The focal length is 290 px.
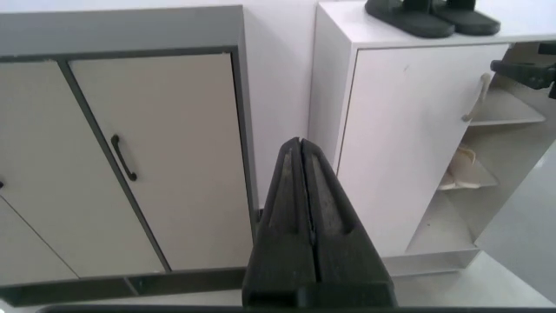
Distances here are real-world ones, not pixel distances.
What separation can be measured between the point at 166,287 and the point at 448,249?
2.235ft

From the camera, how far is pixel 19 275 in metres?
0.59

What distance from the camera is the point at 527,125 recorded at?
53.0cm

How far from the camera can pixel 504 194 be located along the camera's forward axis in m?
0.58

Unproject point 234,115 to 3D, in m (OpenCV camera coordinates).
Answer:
(-0.061, -0.063, 0.403)

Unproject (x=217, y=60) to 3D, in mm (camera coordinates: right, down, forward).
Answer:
(-75, -124, 355)

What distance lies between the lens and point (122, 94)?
1.219 feet

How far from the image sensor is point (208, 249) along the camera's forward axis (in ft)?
1.91

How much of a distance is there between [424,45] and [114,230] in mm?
587

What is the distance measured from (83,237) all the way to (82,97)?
302mm

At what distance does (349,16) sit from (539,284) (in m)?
0.65

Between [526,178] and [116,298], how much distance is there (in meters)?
0.94

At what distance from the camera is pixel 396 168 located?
0.47 meters

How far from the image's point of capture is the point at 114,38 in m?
0.38

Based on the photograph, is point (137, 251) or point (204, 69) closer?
point (204, 69)

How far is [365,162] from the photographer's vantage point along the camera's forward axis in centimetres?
45.9

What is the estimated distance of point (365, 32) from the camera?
1.252 feet

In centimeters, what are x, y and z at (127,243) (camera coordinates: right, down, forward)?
(-29.2, 16.2, 55.1)

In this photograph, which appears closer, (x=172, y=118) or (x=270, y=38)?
(x=172, y=118)

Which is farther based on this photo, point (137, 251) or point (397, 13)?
point (137, 251)

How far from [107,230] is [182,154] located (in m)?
0.24
